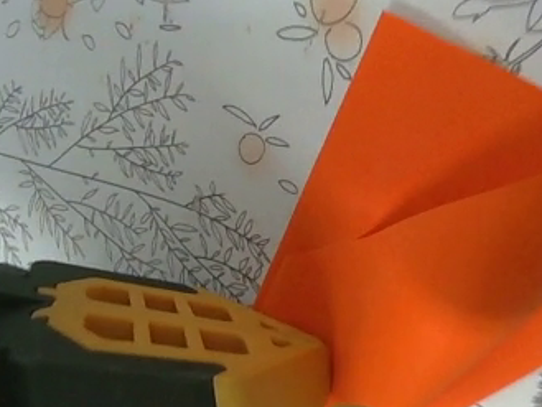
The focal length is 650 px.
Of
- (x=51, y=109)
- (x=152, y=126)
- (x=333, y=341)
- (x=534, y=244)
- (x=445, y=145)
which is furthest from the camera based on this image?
(x=51, y=109)

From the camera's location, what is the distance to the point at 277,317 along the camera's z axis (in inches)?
6.43

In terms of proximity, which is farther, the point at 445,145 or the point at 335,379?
the point at 335,379

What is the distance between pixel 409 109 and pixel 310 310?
0.054m

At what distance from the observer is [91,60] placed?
0.658ft

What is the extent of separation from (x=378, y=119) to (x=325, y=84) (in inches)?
0.66

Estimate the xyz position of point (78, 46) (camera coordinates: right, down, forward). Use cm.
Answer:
(-5.9, -4.8, 20.4)

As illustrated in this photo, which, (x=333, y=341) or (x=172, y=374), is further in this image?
(x=333, y=341)

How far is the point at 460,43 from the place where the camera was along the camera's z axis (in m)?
0.130

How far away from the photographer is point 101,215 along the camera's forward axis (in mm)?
206

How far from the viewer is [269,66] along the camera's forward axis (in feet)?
0.525

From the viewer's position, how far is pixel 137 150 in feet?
0.630

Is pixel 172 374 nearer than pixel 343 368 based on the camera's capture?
Yes

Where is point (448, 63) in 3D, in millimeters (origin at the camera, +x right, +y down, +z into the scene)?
(36, -29, 130)

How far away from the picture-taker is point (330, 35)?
0.487 ft

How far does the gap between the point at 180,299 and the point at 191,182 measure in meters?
0.037

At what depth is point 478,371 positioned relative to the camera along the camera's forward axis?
130mm

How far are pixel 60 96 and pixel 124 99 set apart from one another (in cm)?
3.1

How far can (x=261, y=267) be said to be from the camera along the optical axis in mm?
168

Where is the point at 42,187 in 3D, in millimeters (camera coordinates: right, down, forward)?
(-76, -6, 223)

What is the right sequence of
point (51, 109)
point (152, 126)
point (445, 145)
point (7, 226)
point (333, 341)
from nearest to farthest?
point (445, 145), point (333, 341), point (152, 126), point (51, 109), point (7, 226)

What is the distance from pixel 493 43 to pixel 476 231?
3.8 cm

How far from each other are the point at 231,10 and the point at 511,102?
0.076 meters
